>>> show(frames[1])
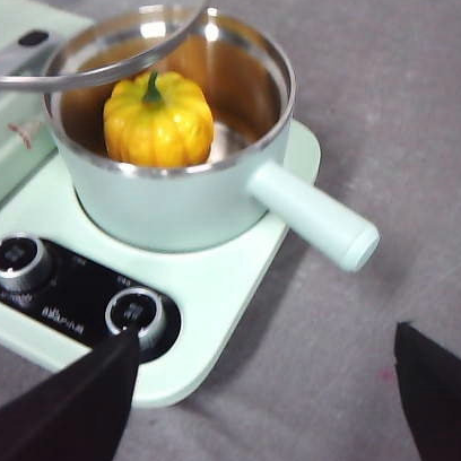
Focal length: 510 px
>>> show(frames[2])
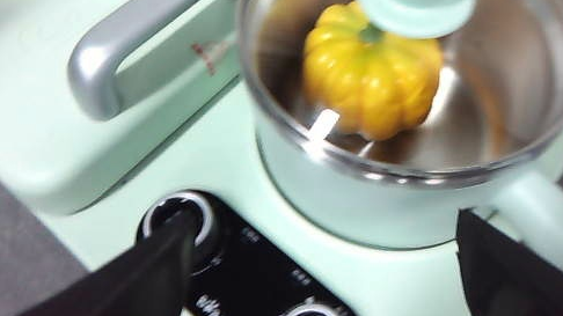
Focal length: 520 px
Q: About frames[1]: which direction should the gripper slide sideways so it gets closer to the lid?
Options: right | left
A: left
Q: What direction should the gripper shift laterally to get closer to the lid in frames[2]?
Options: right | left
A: right
